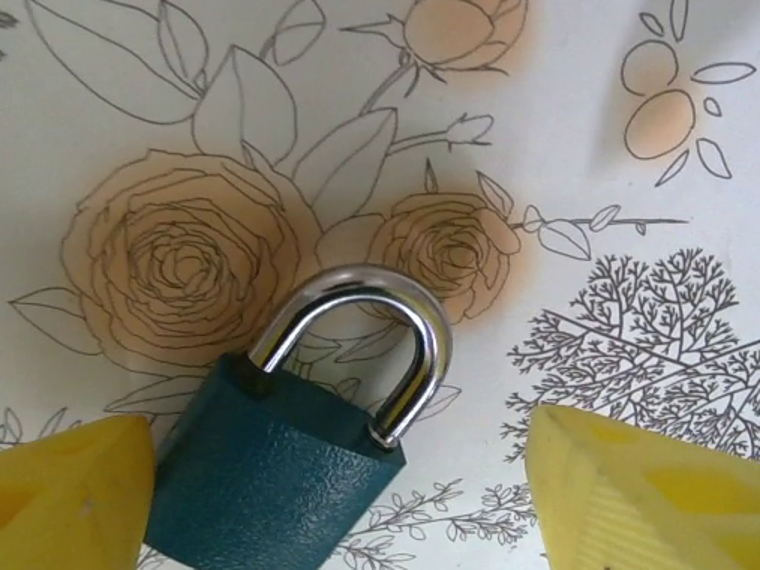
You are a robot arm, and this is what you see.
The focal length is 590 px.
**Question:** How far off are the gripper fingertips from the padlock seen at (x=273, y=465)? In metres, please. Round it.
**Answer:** That's about 0.01 metres.

